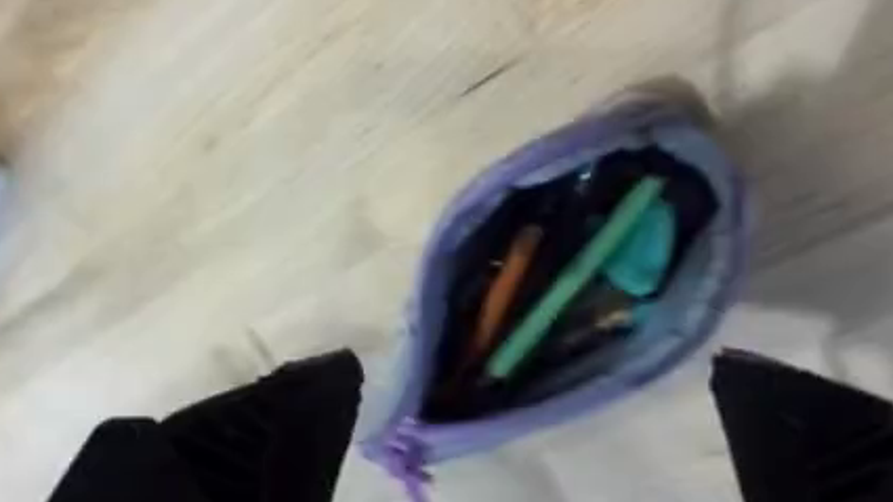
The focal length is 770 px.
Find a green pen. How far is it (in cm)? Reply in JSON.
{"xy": [520, 343], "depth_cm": 34.3}
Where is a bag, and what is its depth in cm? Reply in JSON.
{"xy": [646, 135], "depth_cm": 29.4}
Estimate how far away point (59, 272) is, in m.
0.519
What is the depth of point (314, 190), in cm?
41.8
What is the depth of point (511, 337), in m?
0.344
